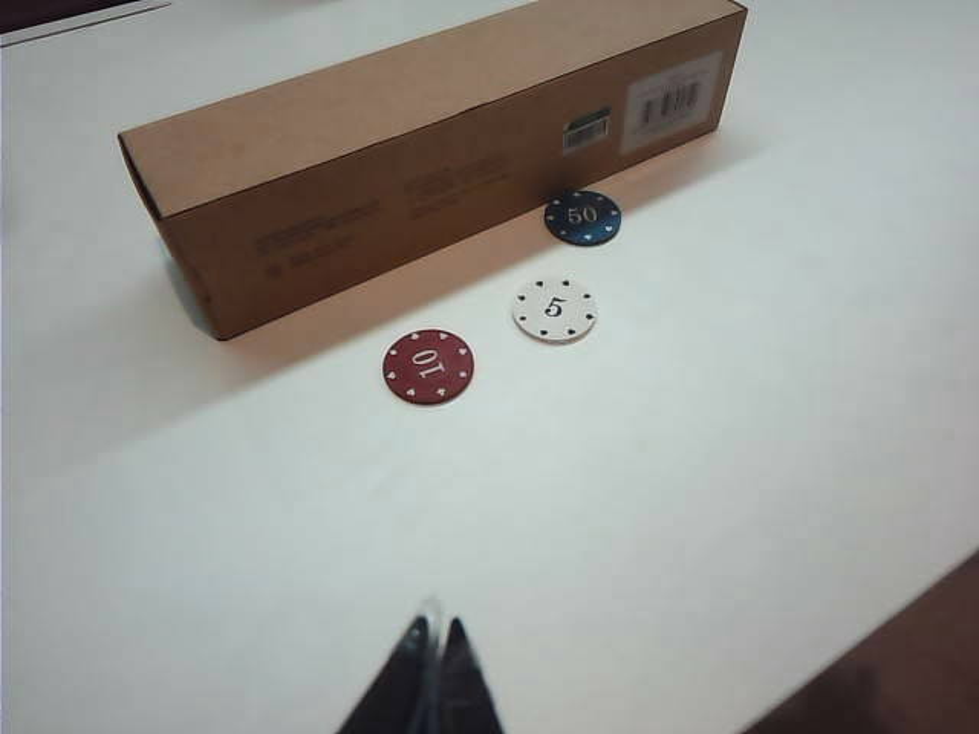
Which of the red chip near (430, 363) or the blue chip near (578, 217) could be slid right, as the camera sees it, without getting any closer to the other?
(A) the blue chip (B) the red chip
(A)
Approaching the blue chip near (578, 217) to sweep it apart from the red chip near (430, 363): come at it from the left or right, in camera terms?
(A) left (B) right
(A)
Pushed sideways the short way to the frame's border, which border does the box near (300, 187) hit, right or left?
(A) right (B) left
(B)
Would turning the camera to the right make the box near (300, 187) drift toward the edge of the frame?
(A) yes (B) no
(A)
